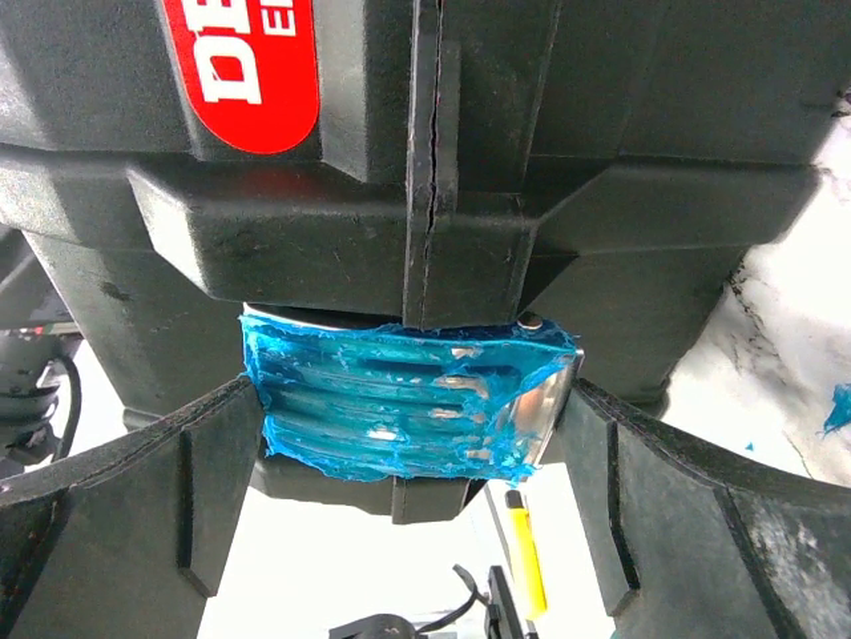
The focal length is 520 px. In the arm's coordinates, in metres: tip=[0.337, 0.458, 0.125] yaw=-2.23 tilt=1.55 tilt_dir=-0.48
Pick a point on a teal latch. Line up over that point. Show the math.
Teal latch: pixel (406, 400)
Going straight down, the gripper lands at: (756, 400)
Gap right in the picture: about 0.012 m (as if seen from straight overhead; perspective puts the point's pixel left of the landing spot)
Gap up in the picture: about -0.007 m
Picture right, in the arm's axes = (cos(yaw), sin(yaw)) = (cos(-2.23), sin(-2.23)) = (-0.612, -0.790)
Picture up, in the arm's axes = (-sin(yaw), cos(yaw)) = (0.790, -0.612)
Move = gap right * picture right + gap up * picture up = 0.012 * (-0.612, -0.790) + (-0.007) * (0.790, -0.612) = (-0.013, -0.005) m
Target = tip + move = (0.337, 0.458) + (-0.013, -0.005) = (0.324, 0.453) m
Length of the move = sqrt((-0.013)^2 + (-0.005)^2) = 0.014 m
Lined up already (within 0.02 m)? 0.014 < 0.02, so yes
